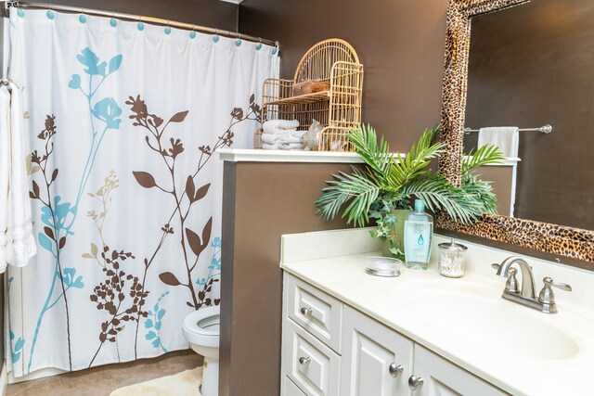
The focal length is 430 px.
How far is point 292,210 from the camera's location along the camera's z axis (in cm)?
167

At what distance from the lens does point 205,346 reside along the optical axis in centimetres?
203

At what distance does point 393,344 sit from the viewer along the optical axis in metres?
1.10

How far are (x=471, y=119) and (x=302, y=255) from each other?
80cm

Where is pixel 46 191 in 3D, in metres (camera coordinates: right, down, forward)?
(-1.29, -0.03, 2.23)

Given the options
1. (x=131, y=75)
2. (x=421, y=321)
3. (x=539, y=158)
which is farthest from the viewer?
(x=131, y=75)

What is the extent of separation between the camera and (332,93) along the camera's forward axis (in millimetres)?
1991

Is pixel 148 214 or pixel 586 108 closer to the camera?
pixel 586 108

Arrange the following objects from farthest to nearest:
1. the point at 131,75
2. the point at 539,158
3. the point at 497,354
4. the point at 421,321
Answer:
the point at 131,75
the point at 539,158
the point at 421,321
the point at 497,354

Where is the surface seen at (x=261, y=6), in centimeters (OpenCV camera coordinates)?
(-25, -132, 298)

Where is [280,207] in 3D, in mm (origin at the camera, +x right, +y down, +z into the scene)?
(-62, 35, 1645)

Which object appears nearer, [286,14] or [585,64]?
[585,64]

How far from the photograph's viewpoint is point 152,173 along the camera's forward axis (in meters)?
2.41

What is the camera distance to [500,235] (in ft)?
4.77

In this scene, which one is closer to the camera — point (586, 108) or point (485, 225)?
point (586, 108)

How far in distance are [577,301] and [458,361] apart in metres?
0.54

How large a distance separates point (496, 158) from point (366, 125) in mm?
718

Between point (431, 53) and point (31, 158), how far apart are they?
1.96m

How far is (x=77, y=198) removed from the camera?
2279mm

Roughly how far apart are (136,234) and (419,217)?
1585 mm

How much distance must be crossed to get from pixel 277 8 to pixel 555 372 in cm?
256

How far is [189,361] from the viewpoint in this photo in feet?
8.43

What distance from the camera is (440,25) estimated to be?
1.66 metres
